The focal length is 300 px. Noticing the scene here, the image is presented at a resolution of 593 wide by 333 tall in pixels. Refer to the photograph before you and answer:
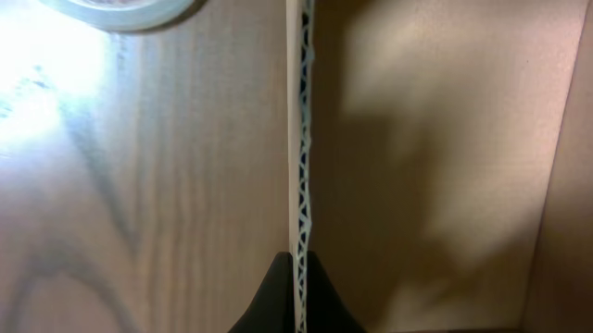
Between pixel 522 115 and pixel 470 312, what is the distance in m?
0.141

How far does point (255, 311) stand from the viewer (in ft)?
0.191

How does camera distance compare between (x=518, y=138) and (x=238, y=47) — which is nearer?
(x=238, y=47)

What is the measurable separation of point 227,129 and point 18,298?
144 mm

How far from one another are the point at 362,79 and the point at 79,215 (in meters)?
0.174

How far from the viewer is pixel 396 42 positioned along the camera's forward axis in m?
0.174

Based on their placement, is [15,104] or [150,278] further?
[150,278]

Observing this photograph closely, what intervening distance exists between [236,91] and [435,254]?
6.60 inches

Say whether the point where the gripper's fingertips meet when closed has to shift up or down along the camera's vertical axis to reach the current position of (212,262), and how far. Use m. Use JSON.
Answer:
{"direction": "down", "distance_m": 0.025}

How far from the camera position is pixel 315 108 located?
0.175 metres

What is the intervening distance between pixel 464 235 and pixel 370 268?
68mm

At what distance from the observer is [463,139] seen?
189 mm

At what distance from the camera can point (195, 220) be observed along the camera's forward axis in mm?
175

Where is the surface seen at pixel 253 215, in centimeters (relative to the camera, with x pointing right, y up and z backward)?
(-2.5, -3.1, -18.3)

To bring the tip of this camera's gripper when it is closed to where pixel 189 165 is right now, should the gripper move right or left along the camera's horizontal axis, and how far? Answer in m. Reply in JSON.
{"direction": "left", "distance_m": 0.058}

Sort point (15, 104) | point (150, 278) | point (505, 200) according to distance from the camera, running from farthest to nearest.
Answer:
point (505, 200), point (150, 278), point (15, 104)

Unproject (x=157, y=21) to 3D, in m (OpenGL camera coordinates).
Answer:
(-0.068, 0.071, -0.148)

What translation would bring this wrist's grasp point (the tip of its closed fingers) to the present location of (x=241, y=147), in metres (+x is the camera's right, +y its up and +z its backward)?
(-0.030, 0.045, -0.078)

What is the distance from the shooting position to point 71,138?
151 mm

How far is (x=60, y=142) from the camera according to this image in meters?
0.150

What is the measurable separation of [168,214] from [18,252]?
7.6cm

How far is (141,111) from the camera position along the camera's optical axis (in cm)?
15.6

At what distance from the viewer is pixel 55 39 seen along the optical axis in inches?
5.51

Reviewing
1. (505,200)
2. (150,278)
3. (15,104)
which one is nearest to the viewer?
(15,104)

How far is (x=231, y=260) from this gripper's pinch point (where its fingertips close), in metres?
0.102

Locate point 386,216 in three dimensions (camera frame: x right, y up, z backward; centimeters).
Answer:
(6.0, -3.4, -19.4)
